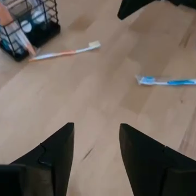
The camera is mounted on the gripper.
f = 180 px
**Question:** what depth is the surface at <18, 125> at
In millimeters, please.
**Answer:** 336 mm

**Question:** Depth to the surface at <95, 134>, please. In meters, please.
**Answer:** 0.344 m

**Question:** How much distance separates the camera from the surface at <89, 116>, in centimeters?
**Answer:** 36.2 cm

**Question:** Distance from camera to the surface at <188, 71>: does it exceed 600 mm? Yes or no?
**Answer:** no

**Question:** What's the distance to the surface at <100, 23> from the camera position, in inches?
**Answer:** 20.1 in

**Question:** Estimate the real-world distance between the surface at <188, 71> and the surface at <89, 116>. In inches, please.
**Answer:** 10.7 in

